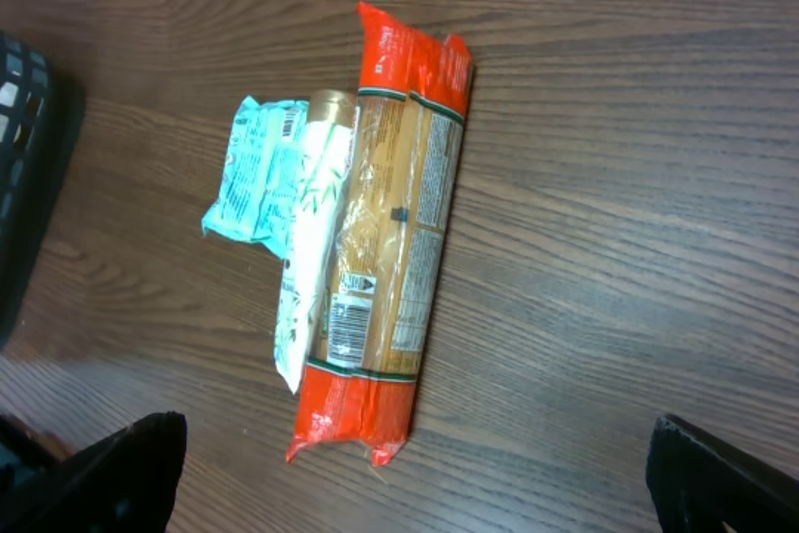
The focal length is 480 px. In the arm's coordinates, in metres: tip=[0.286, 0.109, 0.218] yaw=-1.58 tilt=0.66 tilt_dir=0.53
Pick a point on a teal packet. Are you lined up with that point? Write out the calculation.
Teal packet: at (247, 215)
Where the gripper would land if lowered vertically: (549, 362)
Error right in the picture ~ -0.223 m
Error up in the picture ~ 0.108 m
Picture right, in the arm's axes = (cos(yaw), sin(yaw)) = (cos(-1.58), sin(-1.58)) = (-0.009, -1.000)
Picture up, in the arm's axes = (-sin(yaw), cos(yaw)) = (1.000, -0.009)
Move = error right * picture right + error up * picture up = -0.223 * (-0.009, -1.000) + 0.108 * (1.000, -0.009) = (0.110, 0.222) m
Goal = tip + move = (0.286, 0.109) + (0.110, 0.222) = (0.396, 0.331) m
Length of the move = sqrt(0.110**2 + 0.222**2) = 0.248 m
Lined up (within 0.02 m)? 0.248 >= 0.02, so no
